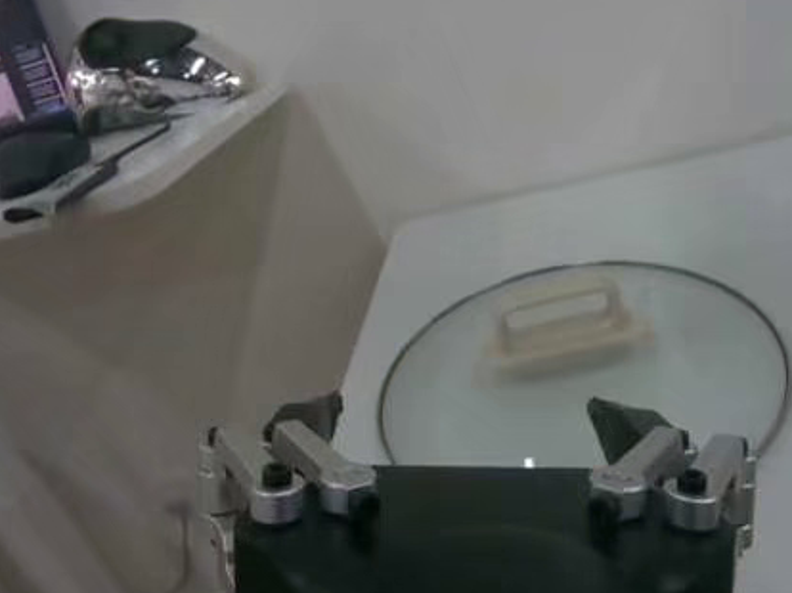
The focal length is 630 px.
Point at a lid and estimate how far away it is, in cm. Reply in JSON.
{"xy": [641, 335], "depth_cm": 41.9}
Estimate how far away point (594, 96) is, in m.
0.703
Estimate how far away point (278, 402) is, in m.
0.953
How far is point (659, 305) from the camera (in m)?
0.489
